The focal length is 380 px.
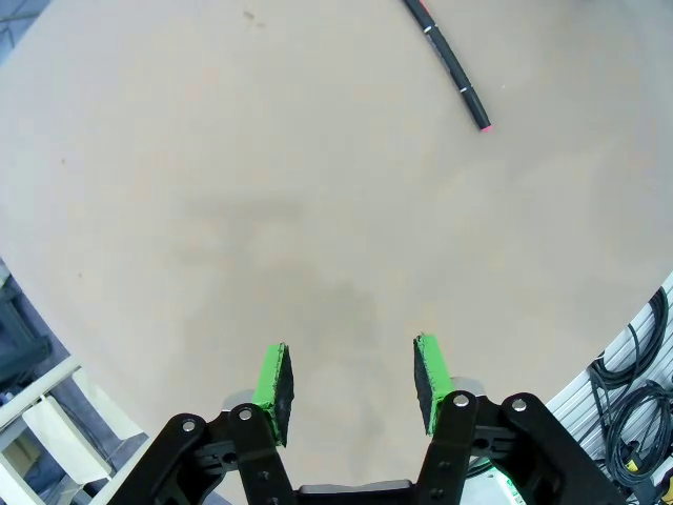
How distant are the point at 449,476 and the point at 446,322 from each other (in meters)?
0.227

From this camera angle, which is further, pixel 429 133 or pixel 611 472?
pixel 611 472

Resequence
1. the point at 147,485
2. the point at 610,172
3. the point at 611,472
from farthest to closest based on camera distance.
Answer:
the point at 611,472 → the point at 610,172 → the point at 147,485

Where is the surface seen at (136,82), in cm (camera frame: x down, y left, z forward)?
(-13.5, 15.4, 24.3)

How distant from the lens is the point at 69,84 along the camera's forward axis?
23.9 cm

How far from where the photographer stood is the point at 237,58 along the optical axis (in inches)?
9.60

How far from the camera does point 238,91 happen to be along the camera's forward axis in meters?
0.250

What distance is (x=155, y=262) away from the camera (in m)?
0.275

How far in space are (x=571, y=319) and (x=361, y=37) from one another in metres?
0.296

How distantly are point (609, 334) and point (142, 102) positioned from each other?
1.525ft

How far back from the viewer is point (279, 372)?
12.7 cm

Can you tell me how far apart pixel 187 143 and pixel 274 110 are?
6.9cm

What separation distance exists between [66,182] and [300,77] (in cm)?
20.9

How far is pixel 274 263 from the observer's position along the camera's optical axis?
0.913 ft

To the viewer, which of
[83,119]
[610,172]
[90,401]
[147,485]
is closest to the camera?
[147,485]

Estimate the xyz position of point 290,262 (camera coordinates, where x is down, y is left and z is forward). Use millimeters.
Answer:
(3, 33, 278)

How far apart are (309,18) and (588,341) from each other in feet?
1.218

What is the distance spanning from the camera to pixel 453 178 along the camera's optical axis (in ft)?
0.879

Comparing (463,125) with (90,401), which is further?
(90,401)

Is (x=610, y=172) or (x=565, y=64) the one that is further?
(x=610, y=172)

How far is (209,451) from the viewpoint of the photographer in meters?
0.095

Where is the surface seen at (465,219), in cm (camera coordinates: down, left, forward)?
(-2.9, -9.7, 27.5)

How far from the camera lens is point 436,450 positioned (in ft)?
0.271
